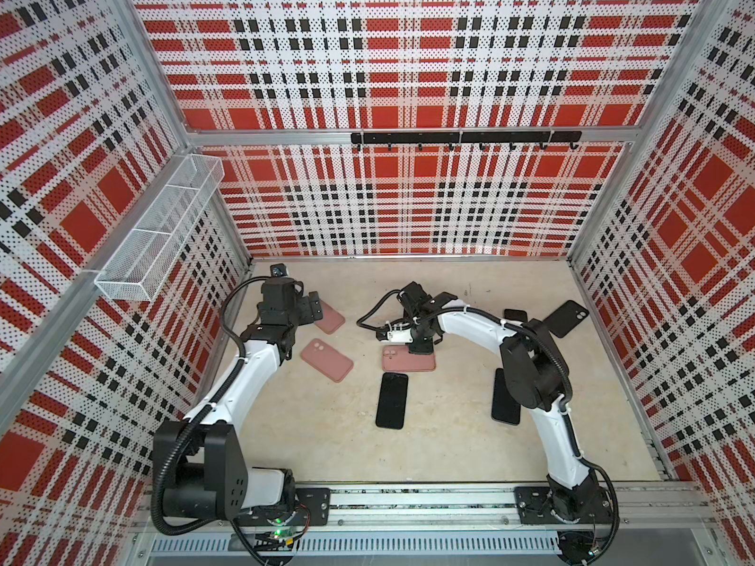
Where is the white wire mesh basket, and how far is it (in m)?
(144, 261), 0.711 m
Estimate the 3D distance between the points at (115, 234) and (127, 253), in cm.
4.9
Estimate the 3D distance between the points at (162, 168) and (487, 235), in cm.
97.9
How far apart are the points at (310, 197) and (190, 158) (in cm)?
33.3
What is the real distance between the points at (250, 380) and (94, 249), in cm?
43.2
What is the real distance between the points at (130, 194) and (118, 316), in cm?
26.3
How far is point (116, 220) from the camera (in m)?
0.705
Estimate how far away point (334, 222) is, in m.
1.176
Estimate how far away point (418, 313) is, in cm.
74.9
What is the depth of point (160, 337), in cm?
83.2
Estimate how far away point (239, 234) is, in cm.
118.1
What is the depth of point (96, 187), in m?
0.659
